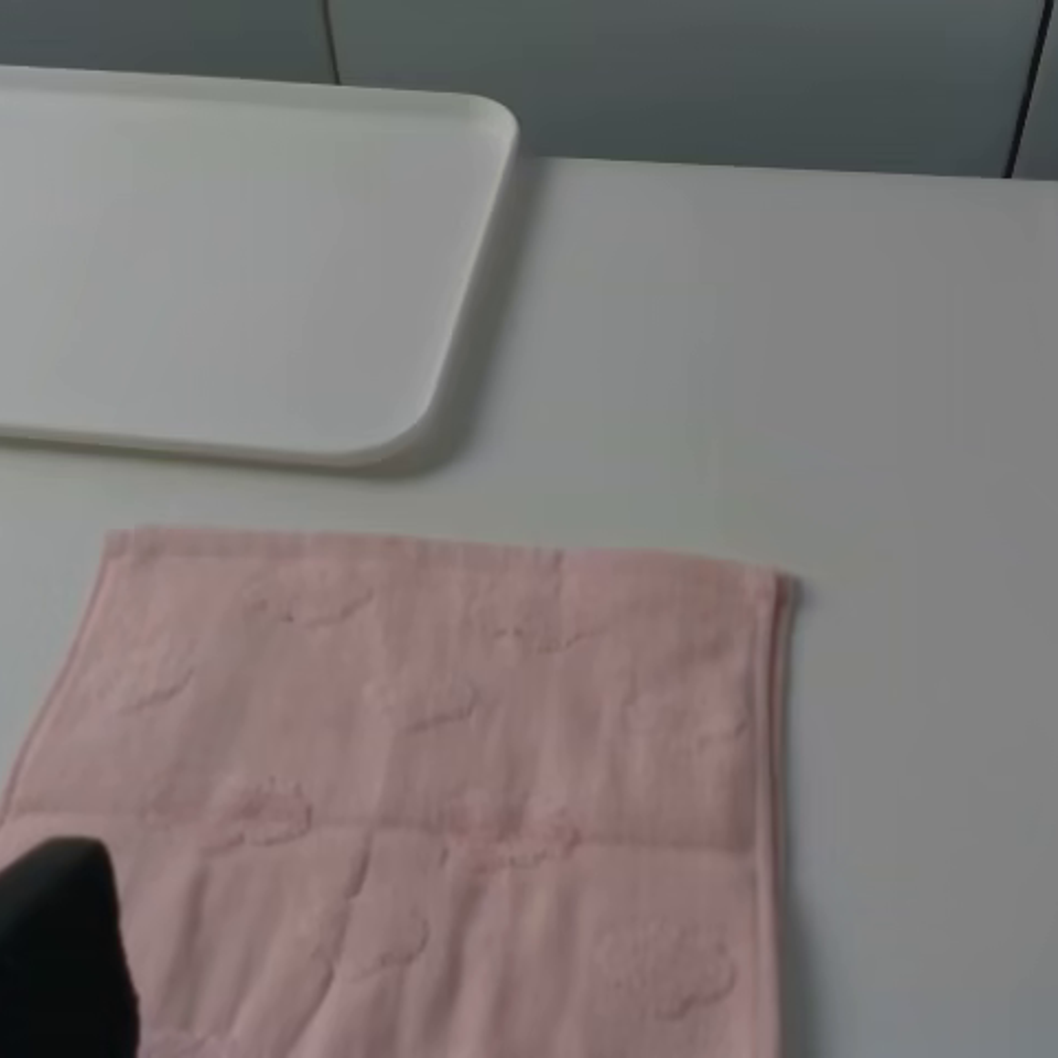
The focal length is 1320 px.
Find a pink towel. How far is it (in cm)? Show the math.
Pixel: (424, 799)
Edge pixels: (7, 789), (776, 808)
Apparent size = sqrt((776 - 7)^2 + (808 - 789)^2) = 769 px
True size ≈ 23.6 cm
Depth = focal length * true size / apparent size = 1320 * 23.6 / 769 = 40.5 cm
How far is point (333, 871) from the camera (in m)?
0.390
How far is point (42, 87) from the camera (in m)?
0.660
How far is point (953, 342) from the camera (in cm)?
54.0
